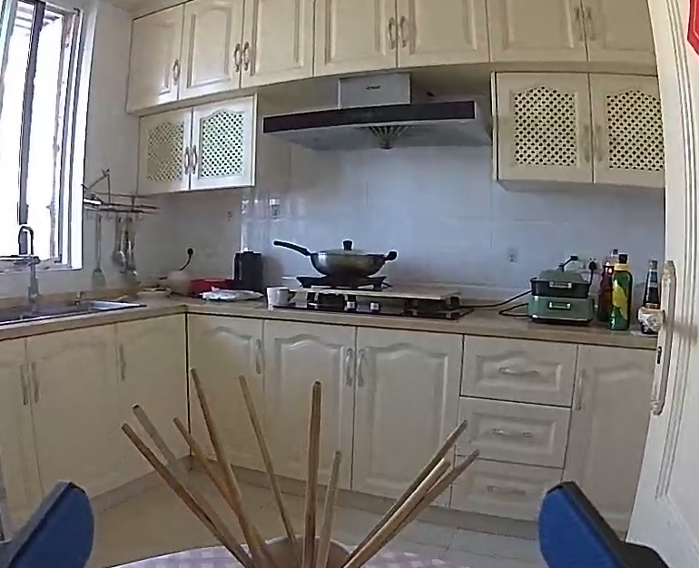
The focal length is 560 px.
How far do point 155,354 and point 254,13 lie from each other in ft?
5.19

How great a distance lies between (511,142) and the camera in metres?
2.04

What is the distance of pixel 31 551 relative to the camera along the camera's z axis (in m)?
0.08

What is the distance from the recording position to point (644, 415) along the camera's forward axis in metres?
1.64

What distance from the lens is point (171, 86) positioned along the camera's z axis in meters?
2.56

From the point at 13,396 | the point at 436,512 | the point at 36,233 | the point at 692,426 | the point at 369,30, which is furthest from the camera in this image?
the point at 36,233

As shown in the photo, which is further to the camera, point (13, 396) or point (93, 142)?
point (93, 142)

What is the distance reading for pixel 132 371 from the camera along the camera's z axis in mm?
2058

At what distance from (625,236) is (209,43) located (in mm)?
2059

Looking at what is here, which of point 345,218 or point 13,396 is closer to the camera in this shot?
point 13,396

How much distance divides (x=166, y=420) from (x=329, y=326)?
821mm

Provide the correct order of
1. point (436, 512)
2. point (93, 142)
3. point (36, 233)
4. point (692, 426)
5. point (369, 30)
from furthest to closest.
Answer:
point (93, 142)
point (36, 233)
point (369, 30)
point (436, 512)
point (692, 426)

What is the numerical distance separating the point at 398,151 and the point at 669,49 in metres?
1.81

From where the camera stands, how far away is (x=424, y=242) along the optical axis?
8.159 feet

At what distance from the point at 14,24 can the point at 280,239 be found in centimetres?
172.0

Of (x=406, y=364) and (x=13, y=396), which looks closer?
(x=13, y=396)

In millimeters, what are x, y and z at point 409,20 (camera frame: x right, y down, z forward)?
(250, -1054, 2062)

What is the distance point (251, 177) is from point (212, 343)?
774 millimetres

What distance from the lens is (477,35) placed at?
1.96 meters

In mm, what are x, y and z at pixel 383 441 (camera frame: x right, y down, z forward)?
(130, 583, 2032)

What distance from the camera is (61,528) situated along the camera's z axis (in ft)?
0.30

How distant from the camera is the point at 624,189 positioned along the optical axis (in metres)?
1.96

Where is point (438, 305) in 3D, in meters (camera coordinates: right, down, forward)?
(0.335, 0.078, 2.113)
